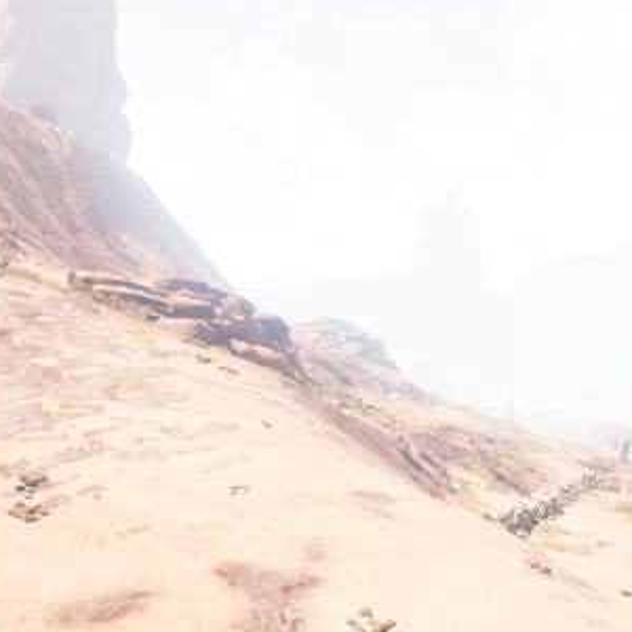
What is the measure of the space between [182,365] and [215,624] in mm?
10695

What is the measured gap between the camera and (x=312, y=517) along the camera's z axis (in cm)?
1094

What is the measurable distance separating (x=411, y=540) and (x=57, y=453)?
21.7ft

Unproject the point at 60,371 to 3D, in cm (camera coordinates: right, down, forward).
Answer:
(-591, 139, 1588)

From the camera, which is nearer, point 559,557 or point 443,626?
point 443,626

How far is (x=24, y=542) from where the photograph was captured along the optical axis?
31.0 feet

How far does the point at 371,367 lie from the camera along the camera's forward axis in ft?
220

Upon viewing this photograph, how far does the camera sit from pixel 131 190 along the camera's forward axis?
7550 centimetres

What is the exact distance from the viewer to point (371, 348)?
2893 inches

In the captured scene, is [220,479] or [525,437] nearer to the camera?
[220,479]

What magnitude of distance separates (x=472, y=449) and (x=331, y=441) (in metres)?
26.4

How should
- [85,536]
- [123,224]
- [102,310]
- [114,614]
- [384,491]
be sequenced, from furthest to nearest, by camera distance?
[123,224] → [102,310] → [384,491] → [85,536] → [114,614]

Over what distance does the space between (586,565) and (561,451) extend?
1720 inches

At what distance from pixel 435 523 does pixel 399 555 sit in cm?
201

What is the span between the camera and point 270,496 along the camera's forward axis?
37.7 feet

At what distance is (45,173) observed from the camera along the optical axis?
56463 mm

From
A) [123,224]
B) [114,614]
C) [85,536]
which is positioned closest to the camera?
[114,614]

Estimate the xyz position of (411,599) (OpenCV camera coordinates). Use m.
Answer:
(1.29, 3.82, 8.61)

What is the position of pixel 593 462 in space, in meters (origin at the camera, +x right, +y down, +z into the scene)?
(24.55, 13.16, 57.51)

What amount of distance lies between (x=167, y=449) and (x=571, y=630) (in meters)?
7.82

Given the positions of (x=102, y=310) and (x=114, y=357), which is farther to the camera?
(x=102, y=310)

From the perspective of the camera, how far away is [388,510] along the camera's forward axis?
1187cm

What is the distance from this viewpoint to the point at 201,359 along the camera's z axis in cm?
1863
